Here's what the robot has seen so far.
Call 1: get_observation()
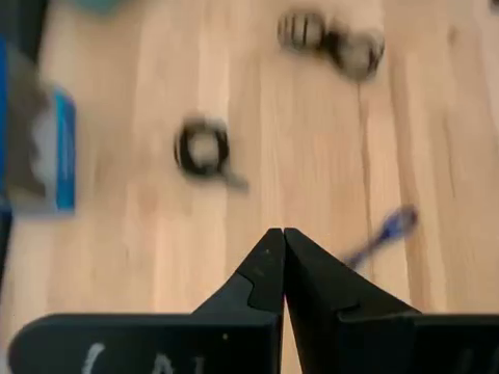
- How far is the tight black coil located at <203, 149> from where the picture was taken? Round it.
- ~47 centimeters
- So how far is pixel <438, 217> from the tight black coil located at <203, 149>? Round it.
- ~33 centimeters
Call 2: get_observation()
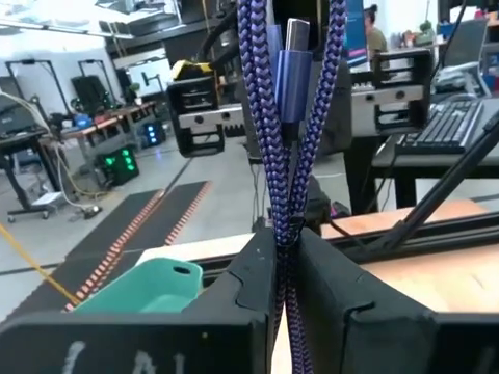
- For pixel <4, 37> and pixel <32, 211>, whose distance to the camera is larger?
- pixel <4, 37>
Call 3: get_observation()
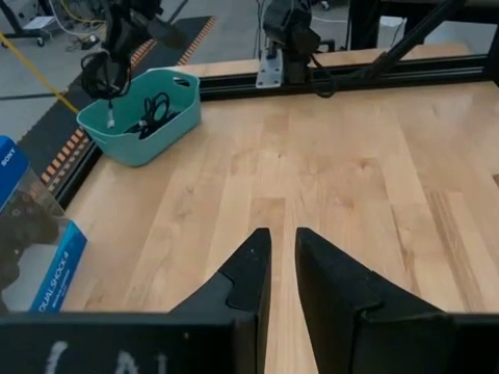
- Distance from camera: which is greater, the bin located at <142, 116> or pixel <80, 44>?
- pixel <80, 44>
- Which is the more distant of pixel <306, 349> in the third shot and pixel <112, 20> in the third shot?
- pixel <112, 20> in the third shot
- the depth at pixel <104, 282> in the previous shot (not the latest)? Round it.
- ~234 centimeters
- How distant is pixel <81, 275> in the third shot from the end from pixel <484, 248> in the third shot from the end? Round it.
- ~53 centimeters
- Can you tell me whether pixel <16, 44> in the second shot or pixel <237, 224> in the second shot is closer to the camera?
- pixel <237, 224> in the second shot
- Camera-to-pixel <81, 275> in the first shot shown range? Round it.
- ~44 centimeters
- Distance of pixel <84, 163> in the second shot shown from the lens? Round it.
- ~449 centimeters
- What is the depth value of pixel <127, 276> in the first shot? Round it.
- ~44 centimeters
